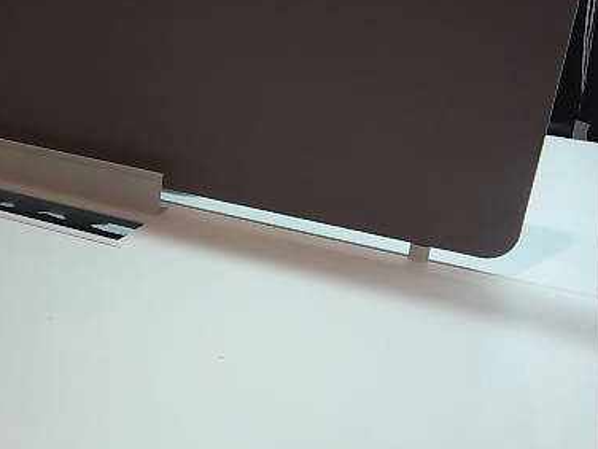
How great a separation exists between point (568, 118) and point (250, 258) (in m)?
2.222

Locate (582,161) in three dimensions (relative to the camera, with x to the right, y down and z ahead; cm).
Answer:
(48.8, -10.6, 129.6)

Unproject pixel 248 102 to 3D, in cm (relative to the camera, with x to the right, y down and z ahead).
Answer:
(-5.8, -13.9, 84.2)

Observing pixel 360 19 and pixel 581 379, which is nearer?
pixel 581 379

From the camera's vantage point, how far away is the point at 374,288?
763mm

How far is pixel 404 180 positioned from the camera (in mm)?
809

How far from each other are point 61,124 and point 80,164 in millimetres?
74

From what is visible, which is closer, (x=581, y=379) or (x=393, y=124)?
(x=581, y=379)

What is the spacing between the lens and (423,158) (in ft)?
2.603

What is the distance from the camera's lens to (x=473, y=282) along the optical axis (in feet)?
2.617

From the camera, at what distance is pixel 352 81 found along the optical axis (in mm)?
792

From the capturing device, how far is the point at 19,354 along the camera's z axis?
23.19 inches

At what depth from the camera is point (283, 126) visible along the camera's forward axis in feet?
2.748

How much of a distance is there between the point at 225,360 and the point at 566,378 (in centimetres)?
29.7

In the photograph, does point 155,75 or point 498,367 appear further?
point 155,75

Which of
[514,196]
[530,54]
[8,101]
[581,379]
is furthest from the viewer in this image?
[8,101]

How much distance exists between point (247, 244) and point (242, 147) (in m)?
0.117

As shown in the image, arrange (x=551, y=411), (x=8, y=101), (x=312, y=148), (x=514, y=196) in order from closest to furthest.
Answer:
1. (x=551, y=411)
2. (x=514, y=196)
3. (x=312, y=148)
4. (x=8, y=101)

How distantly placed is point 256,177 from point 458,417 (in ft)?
1.349

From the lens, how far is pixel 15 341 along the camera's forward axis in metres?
0.606

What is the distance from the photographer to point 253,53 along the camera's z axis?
0.819 metres

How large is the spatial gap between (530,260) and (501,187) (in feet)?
0.462

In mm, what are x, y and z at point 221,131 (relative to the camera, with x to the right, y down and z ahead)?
(-92, -110, 868)
